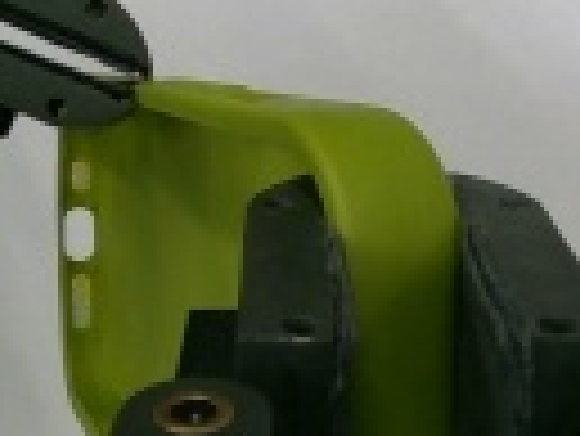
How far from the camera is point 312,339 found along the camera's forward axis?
7.7 centimetres

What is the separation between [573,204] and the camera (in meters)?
0.245

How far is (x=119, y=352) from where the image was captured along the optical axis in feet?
0.797

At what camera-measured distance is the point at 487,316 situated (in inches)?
3.25

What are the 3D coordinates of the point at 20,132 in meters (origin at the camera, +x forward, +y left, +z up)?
(0.312, 0.086, 0.027)

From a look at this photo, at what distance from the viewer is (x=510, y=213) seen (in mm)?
95

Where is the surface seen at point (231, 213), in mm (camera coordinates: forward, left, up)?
(164, 10, 1)

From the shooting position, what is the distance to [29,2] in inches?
6.31

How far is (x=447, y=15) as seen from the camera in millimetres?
287

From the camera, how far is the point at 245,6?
1.028ft

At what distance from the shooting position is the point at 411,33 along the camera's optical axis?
288 mm
